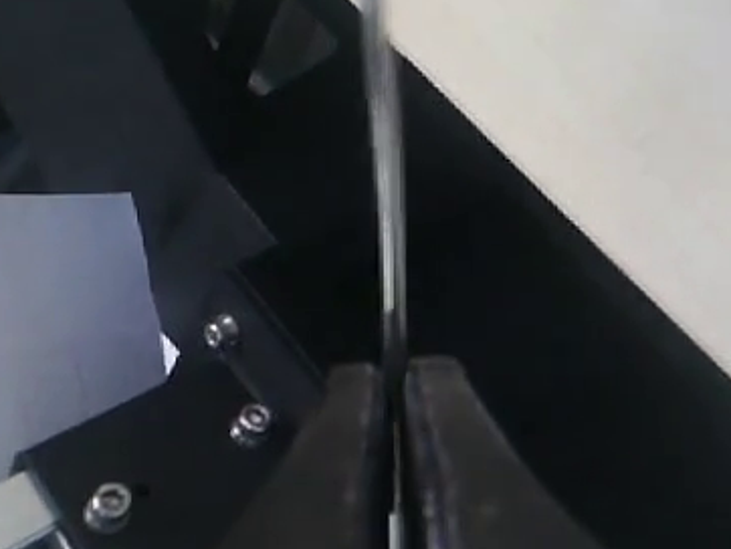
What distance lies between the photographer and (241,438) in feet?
0.842

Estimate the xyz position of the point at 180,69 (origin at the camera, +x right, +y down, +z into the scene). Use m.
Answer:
(-0.073, -0.081, 0.390)

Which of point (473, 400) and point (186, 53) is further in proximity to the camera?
point (186, 53)

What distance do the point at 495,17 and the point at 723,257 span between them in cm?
6.8

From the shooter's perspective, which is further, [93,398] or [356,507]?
[93,398]

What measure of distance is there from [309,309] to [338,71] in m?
0.193

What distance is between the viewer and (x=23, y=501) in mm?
230

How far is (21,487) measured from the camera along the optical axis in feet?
0.760

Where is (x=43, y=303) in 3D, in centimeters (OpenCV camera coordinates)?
(-9.0, 0.8, 28.4)

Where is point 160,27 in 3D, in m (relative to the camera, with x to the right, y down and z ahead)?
(-0.079, -0.095, 0.377)

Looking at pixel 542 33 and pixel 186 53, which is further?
pixel 186 53

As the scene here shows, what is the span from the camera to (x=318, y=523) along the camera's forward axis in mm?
84

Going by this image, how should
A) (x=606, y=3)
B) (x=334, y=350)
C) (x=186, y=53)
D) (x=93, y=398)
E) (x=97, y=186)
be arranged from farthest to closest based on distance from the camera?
(x=97, y=186) > (x=186, y=53) > (x=93, y=398) > (x=334, y=350) > (x=606, y=3)

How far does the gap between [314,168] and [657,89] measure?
0.809 ft

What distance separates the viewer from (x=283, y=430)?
0.263 meters

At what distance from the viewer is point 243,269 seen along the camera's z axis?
268mm

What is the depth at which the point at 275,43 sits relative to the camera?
430mm

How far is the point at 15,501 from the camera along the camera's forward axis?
229 millimetres

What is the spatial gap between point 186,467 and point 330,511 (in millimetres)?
168

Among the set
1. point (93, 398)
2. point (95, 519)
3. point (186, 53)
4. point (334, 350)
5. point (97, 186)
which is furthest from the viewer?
point (97, 186)

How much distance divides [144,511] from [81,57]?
215 millimetres

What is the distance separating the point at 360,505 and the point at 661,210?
12.8 centimetres

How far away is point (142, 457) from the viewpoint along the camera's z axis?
24.5 cm
